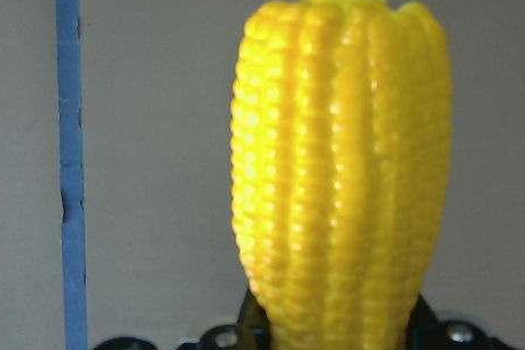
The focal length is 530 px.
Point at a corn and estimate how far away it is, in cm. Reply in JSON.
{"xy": [341, 126], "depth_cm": 10.6}
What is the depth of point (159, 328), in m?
0.247
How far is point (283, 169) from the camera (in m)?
0.111
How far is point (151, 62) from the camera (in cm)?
23.0
